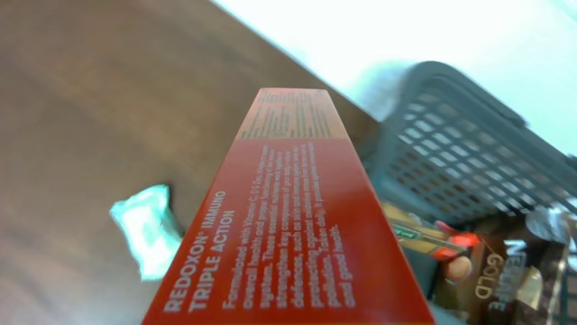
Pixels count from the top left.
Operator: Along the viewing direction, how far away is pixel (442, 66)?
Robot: 38 centimetres
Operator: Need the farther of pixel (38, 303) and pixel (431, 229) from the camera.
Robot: Pixel (431, 229)
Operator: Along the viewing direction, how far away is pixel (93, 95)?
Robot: 49 centimetres
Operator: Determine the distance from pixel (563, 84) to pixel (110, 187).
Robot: 70 centimetres
